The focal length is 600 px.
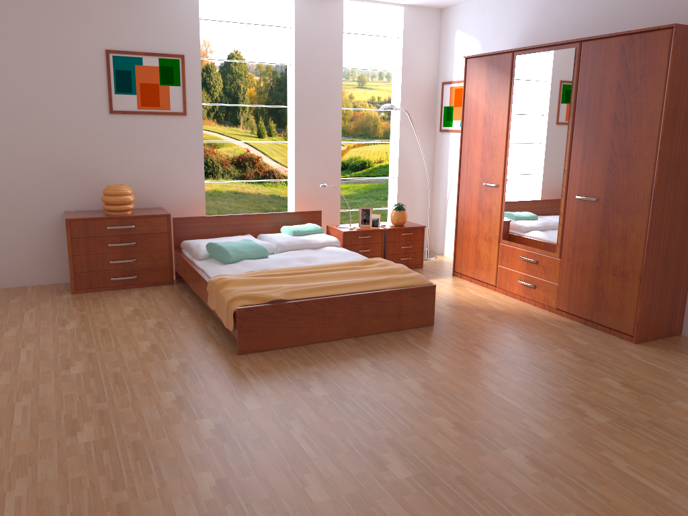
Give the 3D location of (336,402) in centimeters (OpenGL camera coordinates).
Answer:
(-4, -73, -301)

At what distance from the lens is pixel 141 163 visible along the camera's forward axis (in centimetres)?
525

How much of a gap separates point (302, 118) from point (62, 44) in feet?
7.07

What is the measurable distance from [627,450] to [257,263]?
9.45 feet

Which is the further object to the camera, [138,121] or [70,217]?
[138,121]

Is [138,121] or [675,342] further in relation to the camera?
[138,121]

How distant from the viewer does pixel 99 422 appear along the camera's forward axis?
9.08ft

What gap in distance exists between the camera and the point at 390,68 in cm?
797

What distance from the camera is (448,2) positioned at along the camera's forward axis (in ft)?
19.4

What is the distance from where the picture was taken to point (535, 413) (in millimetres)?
2937

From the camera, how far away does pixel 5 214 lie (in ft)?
16.0

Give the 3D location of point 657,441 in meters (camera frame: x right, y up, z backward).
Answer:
(1.42, -0.83, -2.70)

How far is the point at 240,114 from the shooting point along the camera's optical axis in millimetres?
7633

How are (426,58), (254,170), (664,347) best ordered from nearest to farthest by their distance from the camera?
(664,347)
(426,58)
(254,170)

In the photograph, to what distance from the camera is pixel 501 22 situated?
547 centimetres

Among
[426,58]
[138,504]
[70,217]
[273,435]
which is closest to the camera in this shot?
[138,504]

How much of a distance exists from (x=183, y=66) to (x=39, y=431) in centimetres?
354

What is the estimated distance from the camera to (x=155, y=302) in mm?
4662

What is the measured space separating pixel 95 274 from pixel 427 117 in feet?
12.2

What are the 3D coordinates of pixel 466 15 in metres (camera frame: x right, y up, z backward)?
(1.22, 2.41, -5.91)

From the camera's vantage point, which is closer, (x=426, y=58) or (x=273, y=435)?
(x=273, y=435)

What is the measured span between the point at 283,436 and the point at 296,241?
2694 millimetres

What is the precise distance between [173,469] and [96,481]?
29cm
